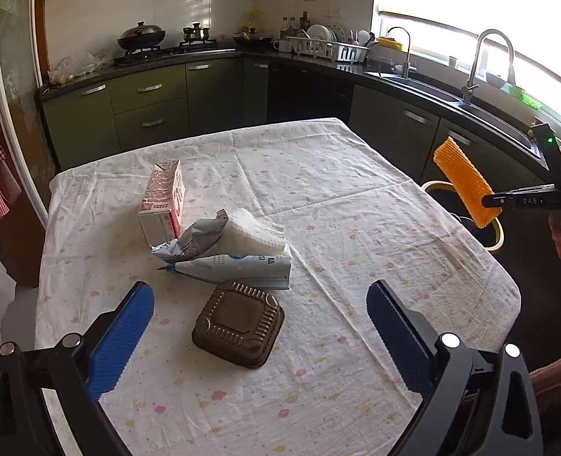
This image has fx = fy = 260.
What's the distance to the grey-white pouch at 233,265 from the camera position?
The photo places the grey-white pouch at 233,265 at a depth of 9.2 in.
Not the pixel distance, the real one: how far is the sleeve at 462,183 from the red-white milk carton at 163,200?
The sleeve at 462,183 and the red-white milk carton at 163,200 are 15.7 in apart.
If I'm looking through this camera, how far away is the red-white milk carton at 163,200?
Looking through the camera, the red-white milk carton at 163,200 is about 10.4 in away.
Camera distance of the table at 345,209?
Looking through the camera, the table at 345,209 is about 14.2 in away.
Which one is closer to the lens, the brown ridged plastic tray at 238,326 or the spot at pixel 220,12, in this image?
In this photo, of the brown ridged plastic tray at 238,326 and the spot at pixel 220,12, the one closer to the camera is the brown ridged plastic tray at 238,326.
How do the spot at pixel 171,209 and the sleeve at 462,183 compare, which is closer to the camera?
In this photo, of the spot at pixel 171,209 and the sleeve at 462,183, the one closer to the camera is the spot at pixel 171,209.
